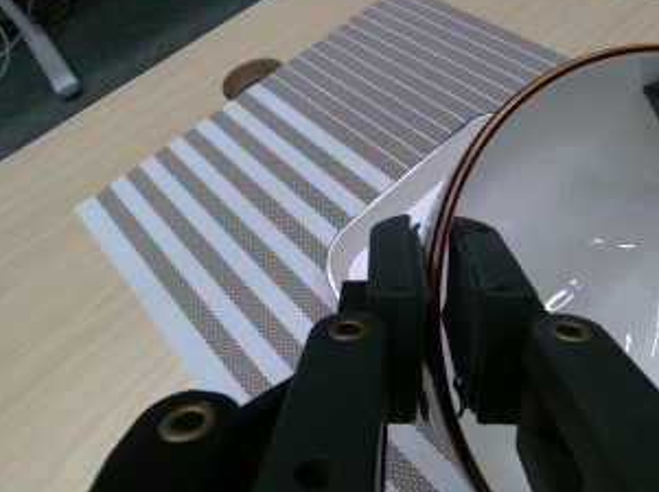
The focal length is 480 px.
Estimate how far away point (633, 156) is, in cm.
12.9
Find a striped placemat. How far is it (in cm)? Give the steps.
Position in the image: (217, 221)
Edges: (151, 313), (535, 45)
Size in the image = √((535 − 151)² + (313 − 45)²) = 468 px
True size ≈ 29.9 cm
Distance from the camera = focal length × true size ÷ size in the image = 480 × 29.9 ÷ 468 = 30.7 cm
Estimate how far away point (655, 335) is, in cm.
13.6
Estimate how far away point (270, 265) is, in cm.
26.3
